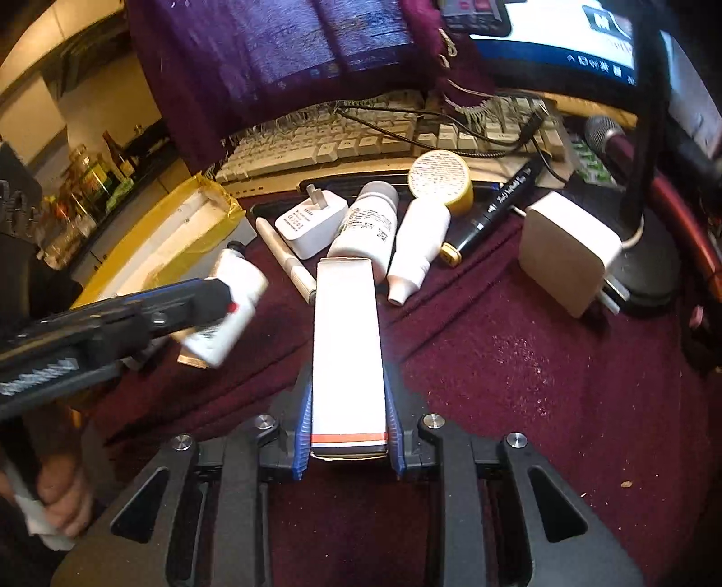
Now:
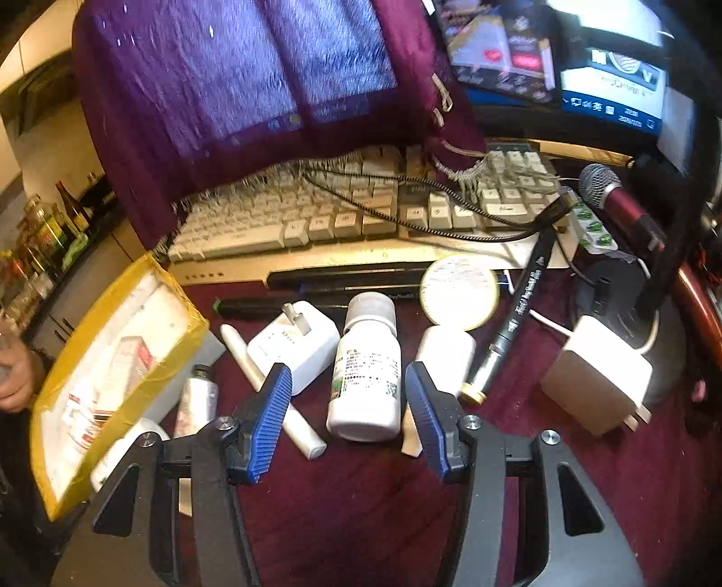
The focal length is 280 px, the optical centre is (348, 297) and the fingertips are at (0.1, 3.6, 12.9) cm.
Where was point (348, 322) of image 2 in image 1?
[357, 199]
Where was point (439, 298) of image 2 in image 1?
[423, 180]
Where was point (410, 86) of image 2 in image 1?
[421, 37]
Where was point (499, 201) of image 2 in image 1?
[500, 131]
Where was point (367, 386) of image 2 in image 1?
[363, 227]
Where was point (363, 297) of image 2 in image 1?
[371, 183]
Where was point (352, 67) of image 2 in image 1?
[378, 26]
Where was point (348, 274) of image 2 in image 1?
[365, 177]
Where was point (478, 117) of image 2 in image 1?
[489, 68]
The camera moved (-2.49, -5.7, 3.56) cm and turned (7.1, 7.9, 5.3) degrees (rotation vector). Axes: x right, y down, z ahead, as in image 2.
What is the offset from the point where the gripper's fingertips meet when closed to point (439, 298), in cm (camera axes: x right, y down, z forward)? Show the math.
Match in image 1: (423, 180)
Lens distortion: too large to triangulate
Depth ≈ 13.6 cm
Right of the camera ≈ 4.6 cm
Down from the camera ≈ 0.1 cm
Offset = (right, down, depth) - fingertips = (4.6, 0.1, 13.6) - (0.1, 3.6, 12.9) = (4.5, -3.5, 0.7) cm
Would closing now pinch that exact spot? no
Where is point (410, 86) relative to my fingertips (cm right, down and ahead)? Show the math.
Match in image 1: (421, 37)
Lens distortion: too large to triangulate
Depth ≈ 15.3 cm
Right of the camera ≈ 4.4 cm
Down from the camera ≈ -15.0 cm
Offset = (right, down, depth) - fingertips = (4.4, -15.0, 15.3) - (0.1, 3.6, 12.9) = (4.3, -18.6, 2.4) cm
Would closing now pinch that exact spot? no
